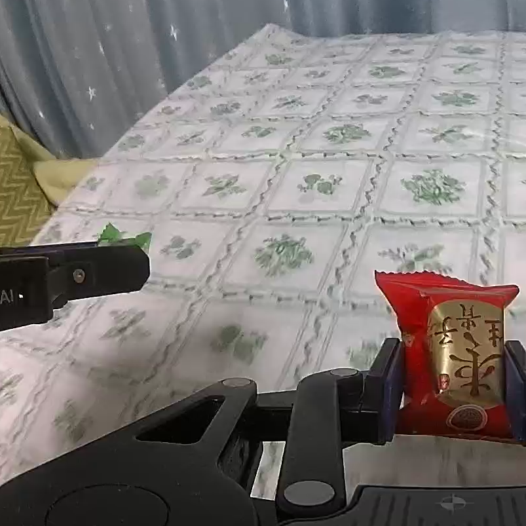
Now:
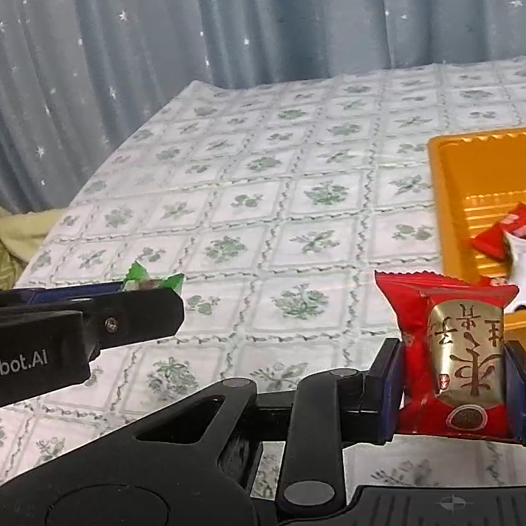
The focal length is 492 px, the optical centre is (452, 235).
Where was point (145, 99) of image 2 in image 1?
[211, 41]
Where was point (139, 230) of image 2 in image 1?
[172, 209]
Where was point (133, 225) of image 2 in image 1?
[166, 200]
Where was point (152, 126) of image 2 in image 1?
[212, 73]
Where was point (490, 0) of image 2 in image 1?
out of view
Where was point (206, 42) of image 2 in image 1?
out of view
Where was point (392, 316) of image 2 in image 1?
out of view
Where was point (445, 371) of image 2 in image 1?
moved
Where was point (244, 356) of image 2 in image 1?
hidden
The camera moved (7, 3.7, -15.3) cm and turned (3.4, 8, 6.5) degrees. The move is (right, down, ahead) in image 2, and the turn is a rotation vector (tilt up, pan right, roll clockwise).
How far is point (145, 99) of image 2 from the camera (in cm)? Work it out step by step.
In image 1: (211, 41)
Lens distortion: too large to triangulate
Estimated depth ≈ 93.5 cm
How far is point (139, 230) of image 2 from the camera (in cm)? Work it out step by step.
In image 1: (172, 209)
Lens distortion: too large to triangulate
Estimated depth ≈ 52.2 cm
